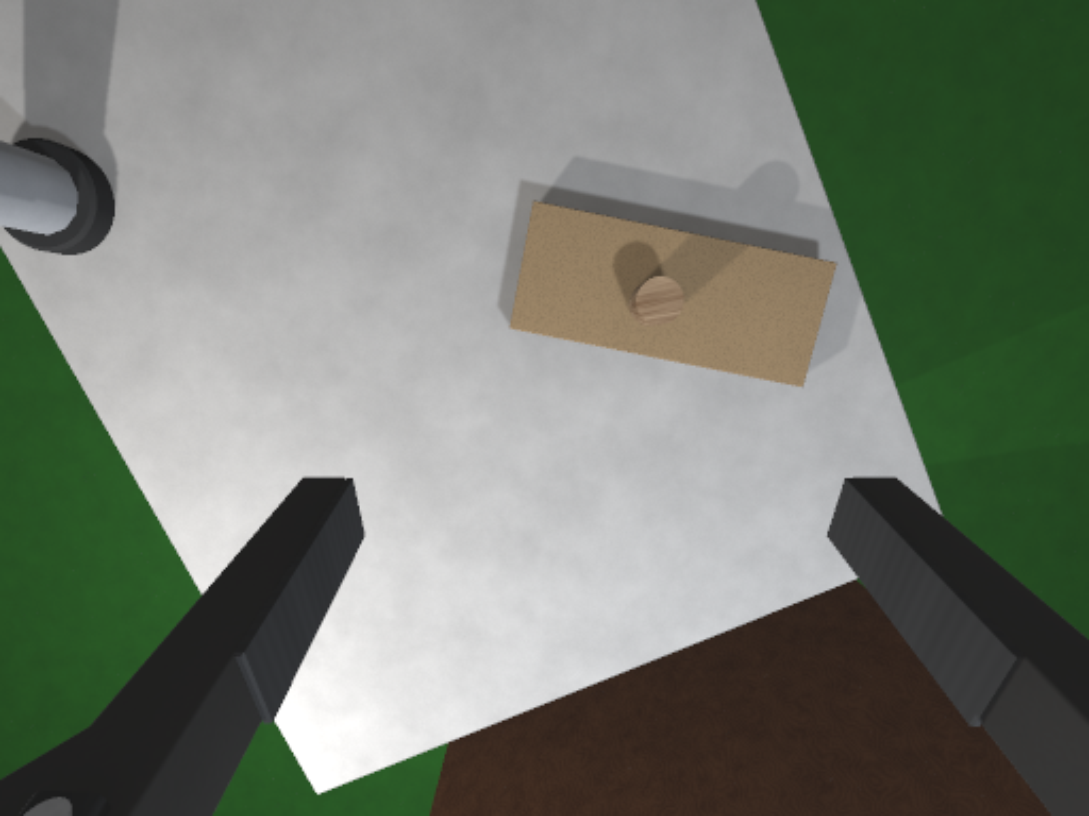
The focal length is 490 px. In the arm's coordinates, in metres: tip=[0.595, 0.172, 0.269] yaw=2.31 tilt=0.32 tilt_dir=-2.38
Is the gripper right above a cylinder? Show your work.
Cylinder: pixel (656, 302)
Spot straight below the gripper: (562, 380)
Offset right in the image ≈ 0.068 m
Offset up in the image ≈ 0.063 m
Image right, in the arm's axes = (cos(yaw), sin(yaw)) = (cos(2.31), sin(2.31)) = (-0.674, 0.739)
Image up, in the arm's axes = (-sin(yaw), cos(yaw)) = (-0.739, -0.674)
Move = offset right · image right + offset up · image up = 0.068 · (-0.674, 0.739) + 0.063 · (-0.739, -0.674) = (-0.092, 0.008) m
Goal = tip + move = (0.595, 0.172) + (-0.092, 0.008) = (0.503, 0.180) m
Distance to move = √((-0.092)² + 0.008²) = 0.092 m
Lined up (within 0.02 m)? 0.092 ≥ 0.02, so no
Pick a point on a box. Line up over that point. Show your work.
Box: pixel (719, 281)
Spot straight below the gripper: (562, 380)
Offset right in the image ≈ 0.127 m
Offset up in the image ≈ 0.082 m
Image right, in the arm's axes = (cos(yaw), sin(yaw)) = (cos(2.31), sin(2.31)) = (-0.674, 0.739)
Image up, in the arm's axes = (-sin(yaw), cos(yaw)) = (-0.739, -0.674)
Move = offset right · image right + offset up · image up = 0.127 · (-0.674, 0.739) + 0.082 · (-0.739, -0.674) = (-0.146, 0.039) m
Goal = tip + move = (0.595, 0.172) + (-0.146, 0.039) = (0.449, 0.211) m
Distance to move = √((-0.146)² + 0.039²) = 0.151 m
Lined up already (within 0.02 m)? 0.151 ≥ 0.02, so no
